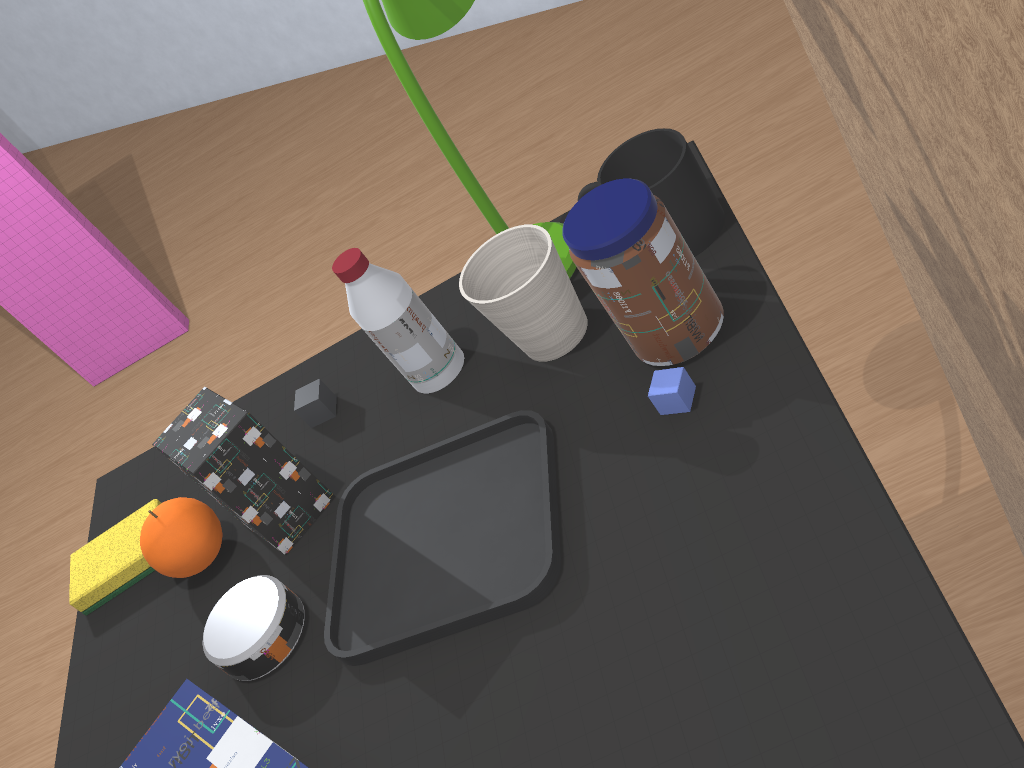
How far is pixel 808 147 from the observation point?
2.598m

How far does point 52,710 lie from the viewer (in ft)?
8.784

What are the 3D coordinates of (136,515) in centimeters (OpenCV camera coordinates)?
(-37.3, 13.1, 121.0)

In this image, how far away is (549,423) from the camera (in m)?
1.027

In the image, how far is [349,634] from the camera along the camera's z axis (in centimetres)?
98.2

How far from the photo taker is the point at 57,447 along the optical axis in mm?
3423

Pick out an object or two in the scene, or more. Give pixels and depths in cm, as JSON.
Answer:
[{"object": "can", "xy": [253, 628], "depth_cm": 99.6}, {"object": "block", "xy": [672, 391], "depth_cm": 94.0}]

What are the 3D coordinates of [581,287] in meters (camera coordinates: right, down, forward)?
(0.064, -0.089, 1.123)

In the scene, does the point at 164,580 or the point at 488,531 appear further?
the point at 164,580

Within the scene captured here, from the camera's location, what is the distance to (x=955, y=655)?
719 millimetres

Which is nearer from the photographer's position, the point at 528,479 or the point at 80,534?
the point at 528,479

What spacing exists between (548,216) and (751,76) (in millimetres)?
578

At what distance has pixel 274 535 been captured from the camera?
1078mm

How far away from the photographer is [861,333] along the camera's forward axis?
2190 mm

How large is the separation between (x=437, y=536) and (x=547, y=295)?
22.1cm

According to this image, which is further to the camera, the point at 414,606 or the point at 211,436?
the point at 211,436

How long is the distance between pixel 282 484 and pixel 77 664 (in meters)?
0.281

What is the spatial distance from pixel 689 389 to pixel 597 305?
0.169 metres
